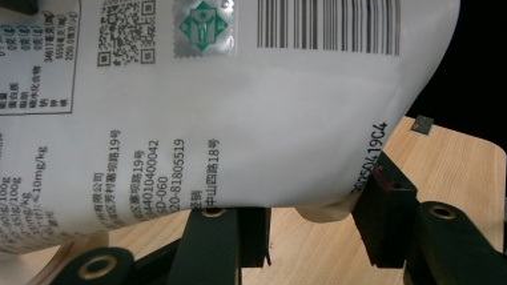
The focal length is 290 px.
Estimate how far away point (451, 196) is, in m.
0.267
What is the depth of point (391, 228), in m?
0.074
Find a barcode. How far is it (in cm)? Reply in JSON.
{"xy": [328, 19], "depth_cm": 6.3}
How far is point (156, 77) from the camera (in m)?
0.065
